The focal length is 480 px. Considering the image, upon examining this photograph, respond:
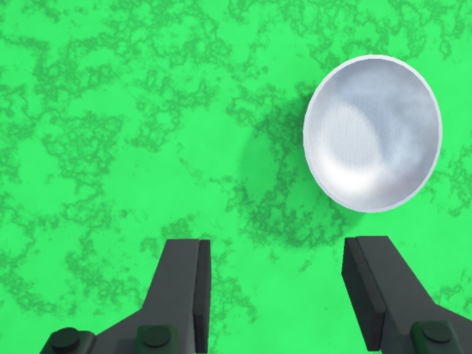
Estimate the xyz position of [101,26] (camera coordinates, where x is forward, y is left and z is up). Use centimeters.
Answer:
(34.7, 9.7, 10.8)

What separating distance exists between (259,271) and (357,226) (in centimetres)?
9.5

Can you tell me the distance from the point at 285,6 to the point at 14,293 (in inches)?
11.74

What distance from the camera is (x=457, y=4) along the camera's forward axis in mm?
429

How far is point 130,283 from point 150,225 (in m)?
0.047

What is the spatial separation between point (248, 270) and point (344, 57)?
7.58 inches

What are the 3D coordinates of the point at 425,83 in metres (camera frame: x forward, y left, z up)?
(0.390, -0.152, 0.075)

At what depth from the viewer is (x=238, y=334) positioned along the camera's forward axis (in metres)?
0.396

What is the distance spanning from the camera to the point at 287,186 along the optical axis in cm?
39.7

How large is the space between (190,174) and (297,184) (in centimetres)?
9.1

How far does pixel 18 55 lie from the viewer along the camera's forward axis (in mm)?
333

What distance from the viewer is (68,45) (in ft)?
1.121

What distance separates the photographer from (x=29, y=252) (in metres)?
0.345

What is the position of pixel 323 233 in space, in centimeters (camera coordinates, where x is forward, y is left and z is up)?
(41.0, -7.5, -4.8)

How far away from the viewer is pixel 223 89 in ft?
1.233

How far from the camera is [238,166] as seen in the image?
384mm

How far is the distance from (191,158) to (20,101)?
0.128 meters

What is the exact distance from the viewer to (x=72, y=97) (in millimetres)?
345
